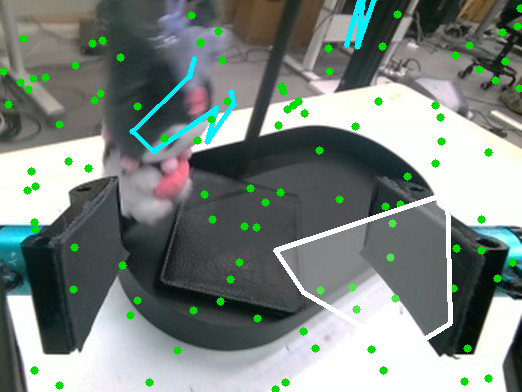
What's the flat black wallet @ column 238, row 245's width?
Approx. 9.0 centimetres.
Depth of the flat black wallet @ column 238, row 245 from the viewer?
Approx. 25.0 centimetres.
